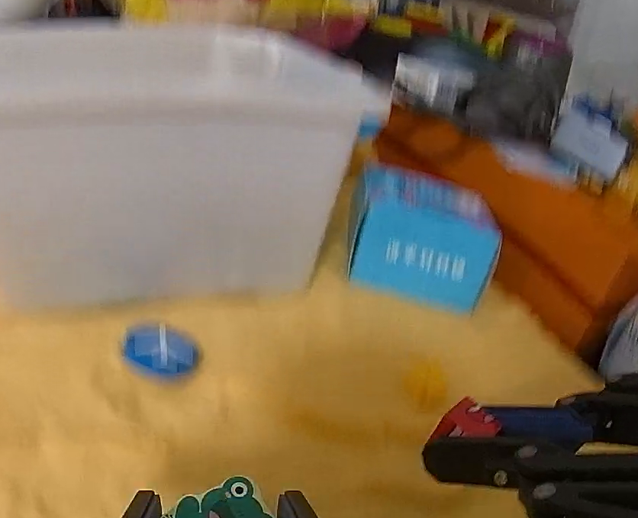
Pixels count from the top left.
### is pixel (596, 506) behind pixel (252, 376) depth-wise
No

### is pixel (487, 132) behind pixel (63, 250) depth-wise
Yes

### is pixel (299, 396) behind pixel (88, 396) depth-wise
Yes

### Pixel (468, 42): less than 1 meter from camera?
Yes

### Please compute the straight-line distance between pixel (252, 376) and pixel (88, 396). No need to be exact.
Pixel (88, 396) lies at a distance from pixel (252, 376) of about 0.08 meters.

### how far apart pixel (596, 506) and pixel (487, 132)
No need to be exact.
The real-world distance between pixel (596, 506) and pixel (487, 132) is approximately 0.36 meters.

